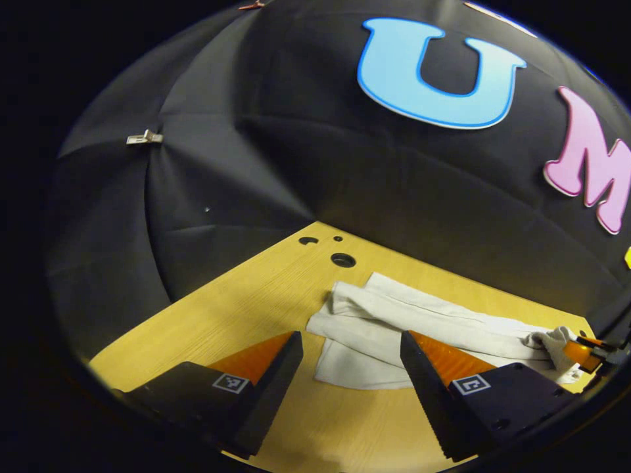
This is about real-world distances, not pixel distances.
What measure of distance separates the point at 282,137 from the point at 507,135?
469mm

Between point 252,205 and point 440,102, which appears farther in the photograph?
point 252,205

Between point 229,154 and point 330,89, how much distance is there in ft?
1.015

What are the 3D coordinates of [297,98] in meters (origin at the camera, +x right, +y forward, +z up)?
(-0.057, 0.368, 0.342)

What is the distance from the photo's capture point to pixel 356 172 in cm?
41.7

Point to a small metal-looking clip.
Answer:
[144,138]

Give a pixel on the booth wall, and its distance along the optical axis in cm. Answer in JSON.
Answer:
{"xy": [249, 163], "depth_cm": 50.2}

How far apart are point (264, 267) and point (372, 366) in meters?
0.256

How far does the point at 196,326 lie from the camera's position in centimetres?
21.8

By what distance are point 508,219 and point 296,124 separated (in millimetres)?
507

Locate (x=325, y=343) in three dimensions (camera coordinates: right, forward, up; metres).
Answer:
(0.007, 0.237, -0.154)

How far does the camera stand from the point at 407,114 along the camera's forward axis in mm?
286

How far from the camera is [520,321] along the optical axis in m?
0.261

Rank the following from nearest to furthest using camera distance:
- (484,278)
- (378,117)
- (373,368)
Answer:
(373,368), (378,117), (484,278)

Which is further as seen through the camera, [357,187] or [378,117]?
[357,187]

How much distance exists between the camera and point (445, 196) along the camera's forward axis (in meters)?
0.344

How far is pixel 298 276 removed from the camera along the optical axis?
1.194ft

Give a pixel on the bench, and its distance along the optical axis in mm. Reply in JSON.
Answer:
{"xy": [242, 309], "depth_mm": 269}

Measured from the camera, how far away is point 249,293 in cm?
29.9

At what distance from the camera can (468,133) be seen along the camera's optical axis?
0.248 meters
